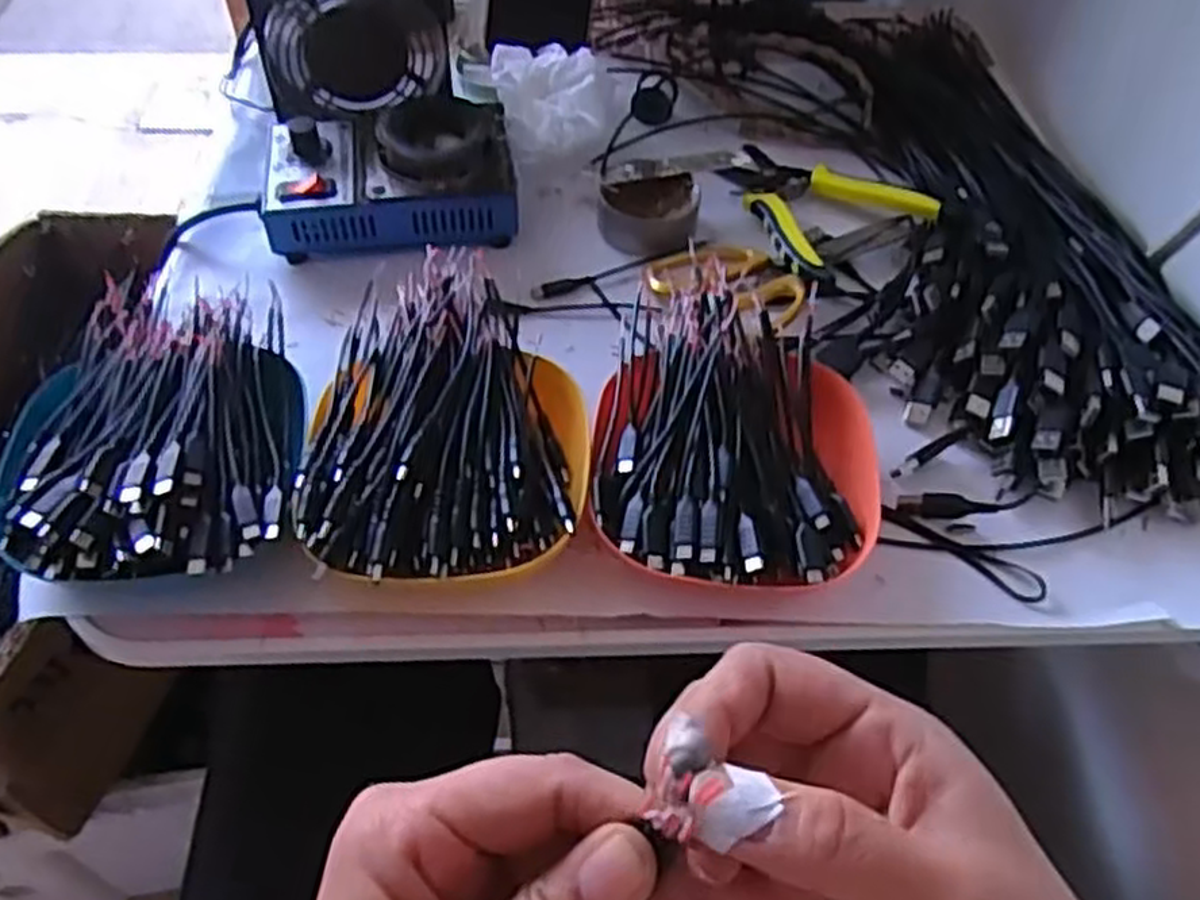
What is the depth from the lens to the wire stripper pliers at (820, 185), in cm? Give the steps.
Edges: (726, 167), (933, 223)
Physical size across the view: about 13.8 cm
Size in pixels = sqrt((933 - 726)^2 + (223 - 167)^2) = 214 px
Focal length: about 960 px
Depth = focal length * physical size / size in pixels = 960 * 13.8 / 214 = 61.9 cm
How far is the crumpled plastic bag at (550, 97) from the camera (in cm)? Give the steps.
Edges: (550, 44), (550, 165)
Physical size across the view: about 8.2 cm
Size in pixels = 165 - 44 = 121 px
Depth = focal length * physical size / size in pixels = 960 * 8.2 / 121 = 65.1 cm
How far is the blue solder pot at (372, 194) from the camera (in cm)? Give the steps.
Edges: (259, 204), (517, 183)
Physical size across the view: about 16.1 cm
Size in pixels = sqrt((517 - 259)^2 + (204 - 183)^2) = 259 px
Depth = focal length * physical size / size in pixels = 960 * 16.1 / 259 = 59.7 cm
